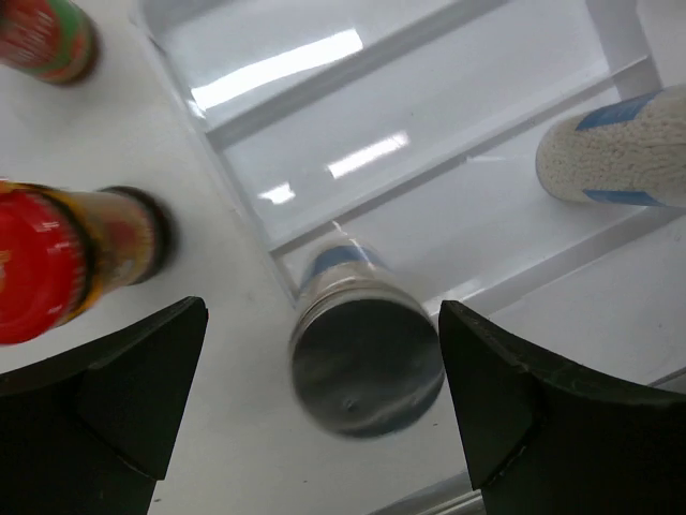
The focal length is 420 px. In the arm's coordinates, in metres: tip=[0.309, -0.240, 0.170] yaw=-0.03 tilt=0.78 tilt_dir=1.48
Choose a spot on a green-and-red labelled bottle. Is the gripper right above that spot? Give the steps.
Green-and-red labelled bottle: at (48, 42)
Spot straight below the gripper: (319, 308)
Gap right in the picture ≈ -0.147 m
Gap up in the picture ≈ 0.127 m
Picture right, in the arm's axes = (cos(yaw), sin(yaw)) = (cos(-0.03), sin(-0.03)) = (1.000, -0.030)
Picture up, in the arm's axes = (-sin(yaw), cos(yaw)) = (0.030, 1.000)
Move = gap right × picture right + gap up × picture up = -0.147 × (1.000, -0.030) + 0.127 × (0.030, 1.000) = (-0.143, 0.131) m
Goal = tip + move = (0.309, -0.240) + (-0.143, 0.131) = (0.166, -0.109) m
Distance to move = √((-0.143)² + 0.131²) = 0.194 m
Lined up (within 0.02 m)? 0.194 ≥ 0.02, so no
